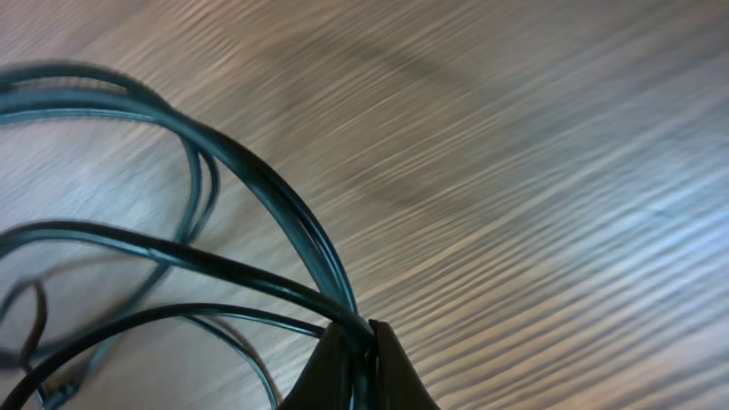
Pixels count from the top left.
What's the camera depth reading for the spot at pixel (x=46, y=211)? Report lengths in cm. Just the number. 18.3
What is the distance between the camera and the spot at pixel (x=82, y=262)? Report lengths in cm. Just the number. 18.7
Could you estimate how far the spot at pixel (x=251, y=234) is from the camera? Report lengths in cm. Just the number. 18.2
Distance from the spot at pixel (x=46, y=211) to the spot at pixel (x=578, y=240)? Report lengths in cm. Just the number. 26.4
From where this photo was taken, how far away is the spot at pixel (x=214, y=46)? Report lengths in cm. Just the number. 16.8
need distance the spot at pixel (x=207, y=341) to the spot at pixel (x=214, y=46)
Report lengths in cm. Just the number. 14.7
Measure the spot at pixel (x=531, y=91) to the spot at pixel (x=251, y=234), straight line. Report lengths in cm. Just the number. 14.8
